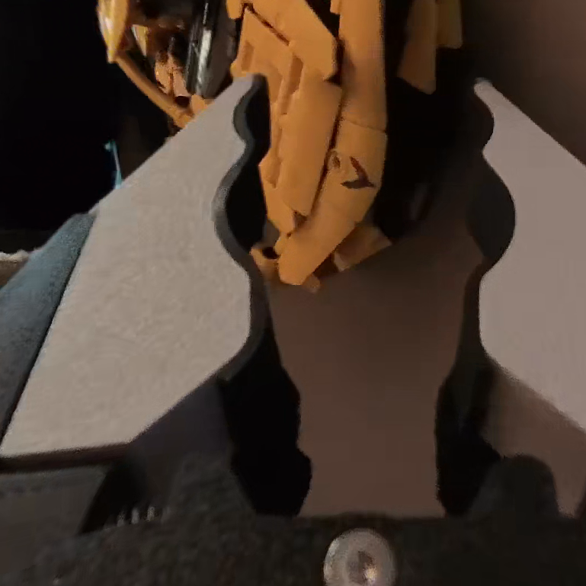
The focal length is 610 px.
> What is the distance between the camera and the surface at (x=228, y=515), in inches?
2.5 inches
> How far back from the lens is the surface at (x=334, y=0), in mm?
120 millimetres
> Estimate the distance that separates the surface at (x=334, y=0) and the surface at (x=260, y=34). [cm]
3.5 centimetres
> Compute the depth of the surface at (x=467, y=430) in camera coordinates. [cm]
16.8 centimetres
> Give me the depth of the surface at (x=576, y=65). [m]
0.111 metres
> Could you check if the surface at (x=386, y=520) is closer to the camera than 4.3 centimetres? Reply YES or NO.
NO
